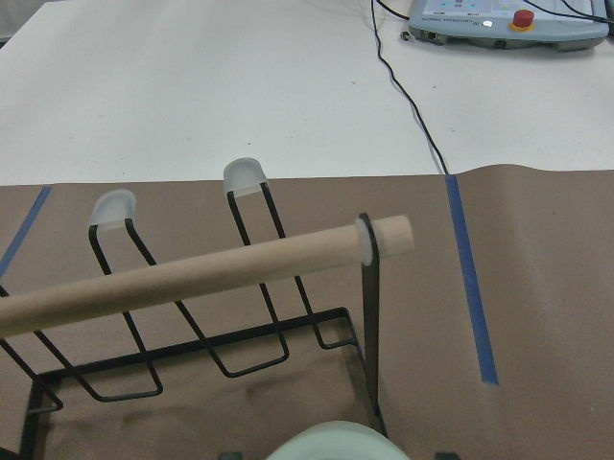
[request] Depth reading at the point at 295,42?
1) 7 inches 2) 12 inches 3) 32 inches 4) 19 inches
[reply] 3)
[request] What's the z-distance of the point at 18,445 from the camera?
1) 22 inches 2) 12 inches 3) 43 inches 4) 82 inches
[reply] 2)
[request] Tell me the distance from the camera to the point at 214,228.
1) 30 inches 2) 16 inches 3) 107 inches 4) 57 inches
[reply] 2)
